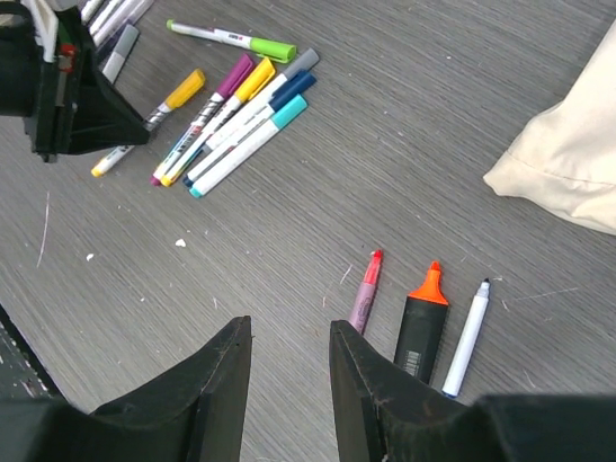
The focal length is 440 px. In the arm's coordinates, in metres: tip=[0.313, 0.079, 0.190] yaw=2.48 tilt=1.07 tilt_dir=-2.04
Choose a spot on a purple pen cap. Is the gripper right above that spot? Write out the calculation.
Purple pen cap: pixel (242, 68)
Where the gripper would land: (377, 339)
Offset right in the picture ≈ -0.104 m
Offset up in the picture ≈ 0.230 m
Picture right, in the arm's axes = (cos(yaw), sin(yaw)) = (cos(2.48), sin(2.48)) = (-0.789, 0.614)
Picture up, in the arm's axes = (-sin(yaw), cos(yaw)) = (-0.614, -0.789)
Move = offset right × picture right + offset up × picture up = -0.104 × (-0.789, 0.614) + 0.230 × (-0.614, -0.789) = (-0.059, -0.245) m
Target = tip + move = (0.313, 0.079) + (-0.059, -0.245) = (0.254, -0.166) m
Distance to move = √((-0.059)² + (-0.245)²) = 0.252 m
Lined up (within 0.02 m)? 0.252 ≥ 0.02, so no
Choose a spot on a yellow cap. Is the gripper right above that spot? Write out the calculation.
Yellow cap: pixel (193, 83)
Where the gripper would land: (377, 339)
Offset right in the picture ≈ -0.153 m
Offset up in the picture ≈ 0.226 m
Picture right, in the arm's axes = (cos(yaw), sin(yaw)) = (cos(2.48), sin(2.48)) = (-0.789, 0.614)
Picture up, in the arm's axes = (-sin(yaw), cos(yaw)) = (-0.614, -0.789)
Move = offset right × picture right + offset up × picture up = -0.153 × (-0.789, 0.614) + 0.226 × (-0.614, -0.789) = (-0.018, -0.272) m
Target = tip + move = (0.313, 0.079) + (-0.018, -0.272) = (0.295, -0.193) m
Distance to move = √((-0.018)² + (-0.272)²) = 0.273 m
Lined up (within 0.02 m)? 0.273 ≥ 0.02, so no
